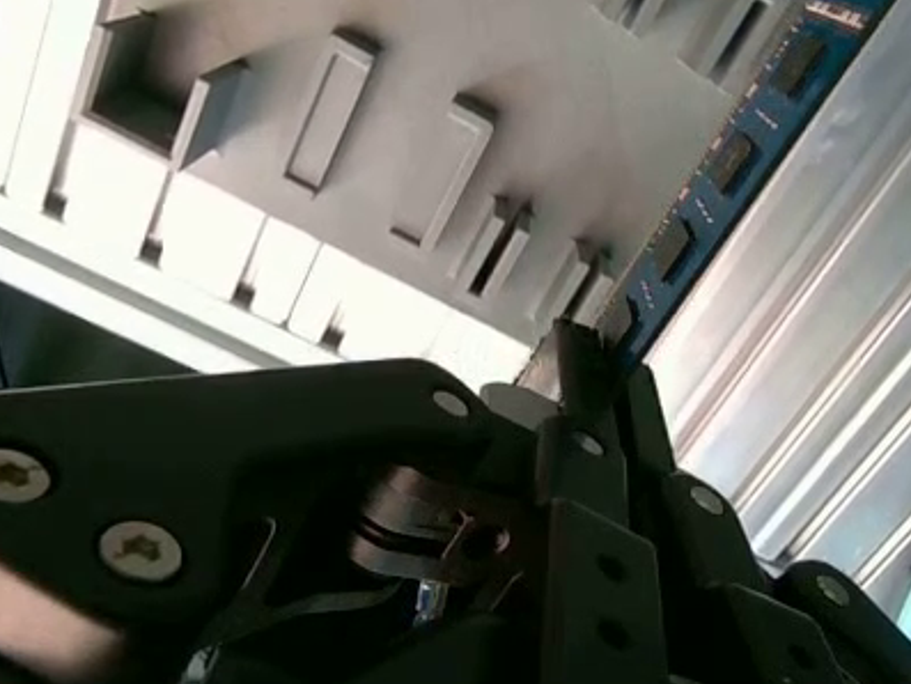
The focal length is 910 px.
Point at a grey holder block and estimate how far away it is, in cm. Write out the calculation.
Location: (338, 81)
Edge pixels: (296, 182), (359, 34)
Apparent size = √((359 - 296)² + (182 - 34)²) = 161 px
Real size ≈ 5.7 cm
Depth = focal length · real size / apparent size = 910 · 5.7 / 161 = 32.2 cm
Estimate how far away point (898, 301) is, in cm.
37.3
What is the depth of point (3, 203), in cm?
35.7
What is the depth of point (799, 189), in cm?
35.0
